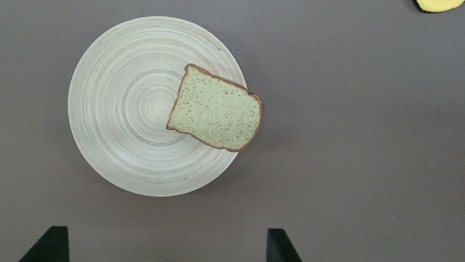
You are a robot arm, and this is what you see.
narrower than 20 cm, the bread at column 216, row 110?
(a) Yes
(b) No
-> a
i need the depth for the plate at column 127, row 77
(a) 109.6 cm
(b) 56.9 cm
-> b
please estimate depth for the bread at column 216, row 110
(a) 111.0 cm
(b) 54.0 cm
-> b
